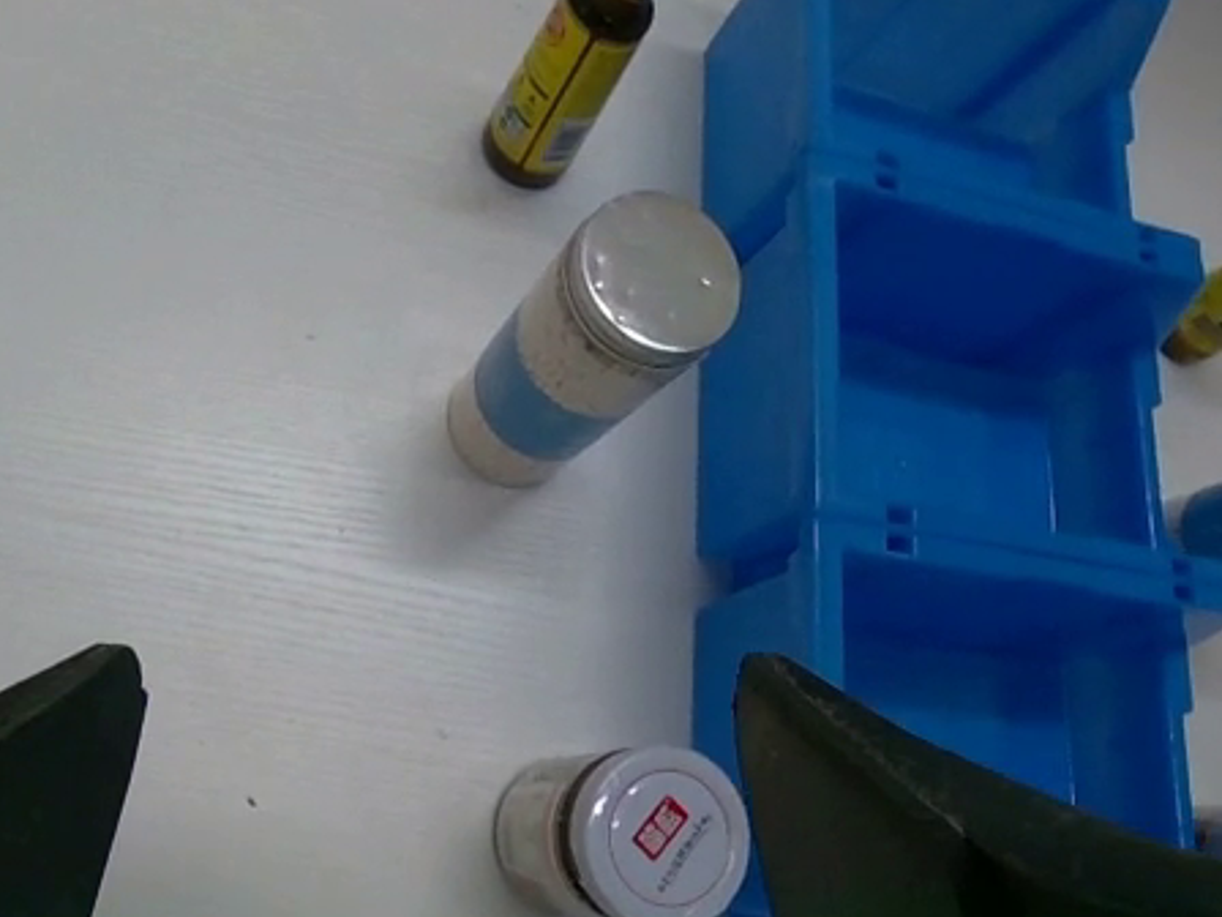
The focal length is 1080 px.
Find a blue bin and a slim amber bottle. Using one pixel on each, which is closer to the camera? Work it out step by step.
Blue bin: at (1032, 664), depth ≈ 52.8 cm
Slim amber bottle: at (549, 107), depth ≈ 45.7 cm
Comparison: 45.7 < 52.8
Closer to the camera: slim amber bottle
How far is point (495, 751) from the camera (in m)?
0.443
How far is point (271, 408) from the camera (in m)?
0.448
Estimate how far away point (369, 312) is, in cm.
47.1
